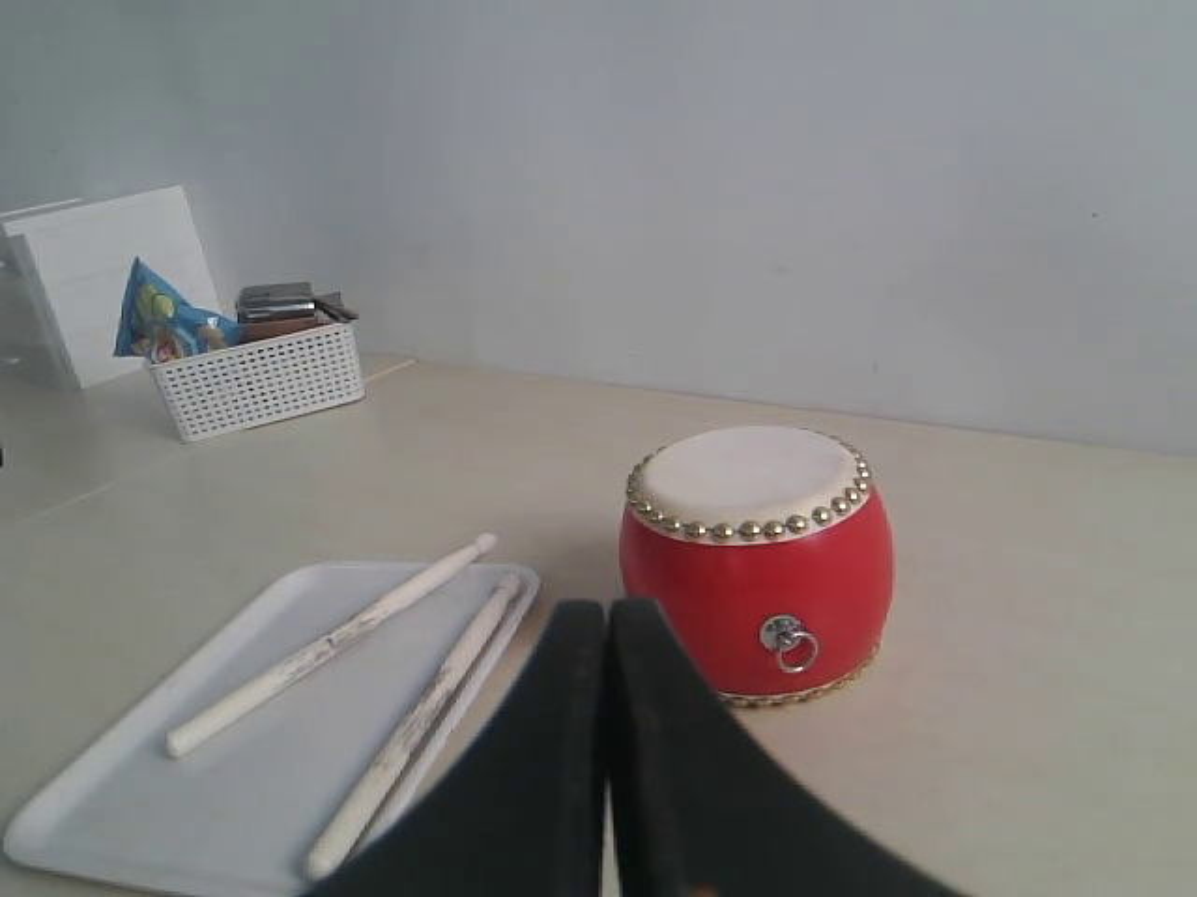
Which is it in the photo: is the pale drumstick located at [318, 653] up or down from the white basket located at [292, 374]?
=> down
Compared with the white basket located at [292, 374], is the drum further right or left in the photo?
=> right
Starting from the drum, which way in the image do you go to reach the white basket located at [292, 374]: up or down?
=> up
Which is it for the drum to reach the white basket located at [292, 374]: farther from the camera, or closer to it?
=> farther
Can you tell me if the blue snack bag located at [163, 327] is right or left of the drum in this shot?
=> left
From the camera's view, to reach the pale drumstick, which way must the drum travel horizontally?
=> left
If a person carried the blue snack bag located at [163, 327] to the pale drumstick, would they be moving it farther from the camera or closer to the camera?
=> closer
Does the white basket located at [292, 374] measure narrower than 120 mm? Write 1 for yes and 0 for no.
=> 1
